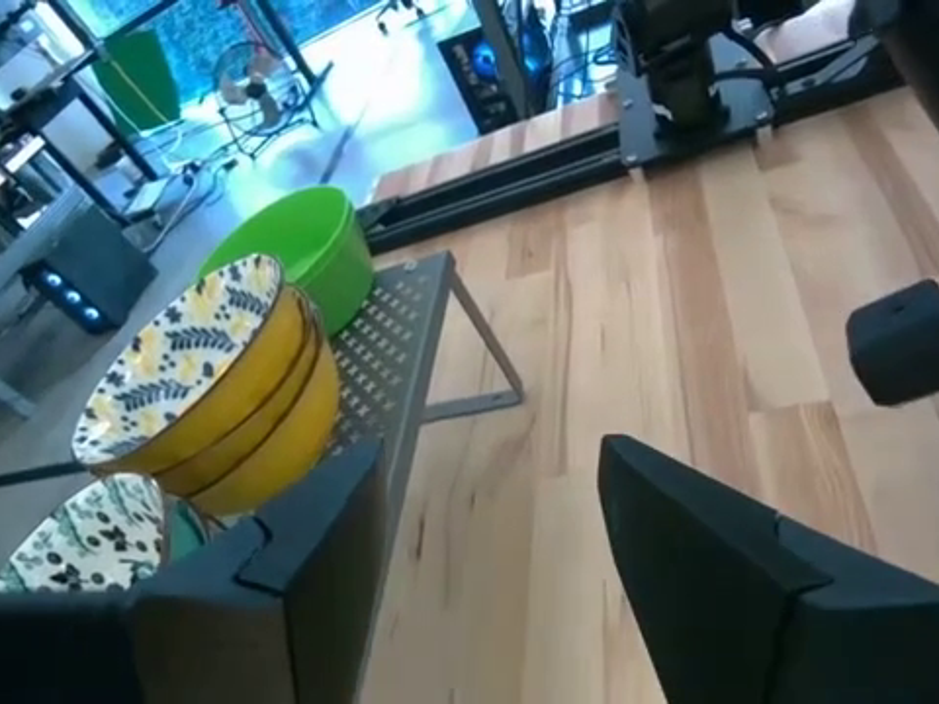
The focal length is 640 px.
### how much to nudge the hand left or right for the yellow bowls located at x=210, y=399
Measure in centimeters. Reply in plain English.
Measured sideways from the fingers, the position of the yellow bowls located at x=210, y=399 is 9.5 centimeters left.

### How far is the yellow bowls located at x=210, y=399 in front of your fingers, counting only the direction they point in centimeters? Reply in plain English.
Ignoring sideways offset, the yellow bowls located at x=210, y=399 are ahead of the fingertips along the tool axis by 11.7 centimeters.

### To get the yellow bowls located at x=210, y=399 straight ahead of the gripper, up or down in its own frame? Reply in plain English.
To aim directly at the yellow bowls located at x=210, y=399, the end effector must shift, in its own frame, down.

